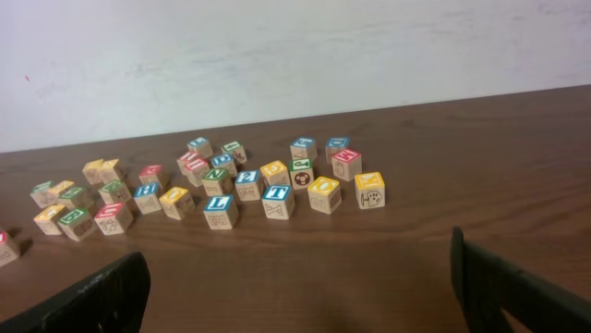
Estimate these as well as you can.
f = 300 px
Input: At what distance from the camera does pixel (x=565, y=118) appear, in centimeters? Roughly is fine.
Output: Maybe 45 centimeters.
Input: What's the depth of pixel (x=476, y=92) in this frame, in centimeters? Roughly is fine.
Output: 56 centimeters or so.
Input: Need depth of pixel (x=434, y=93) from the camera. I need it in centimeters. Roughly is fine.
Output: Maybe 57 centimeters.
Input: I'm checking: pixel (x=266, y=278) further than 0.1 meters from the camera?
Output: yes
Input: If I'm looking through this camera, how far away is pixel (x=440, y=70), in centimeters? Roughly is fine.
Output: That's 55 centimeters.
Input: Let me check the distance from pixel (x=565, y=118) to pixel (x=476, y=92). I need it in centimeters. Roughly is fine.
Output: ~15 centimeters
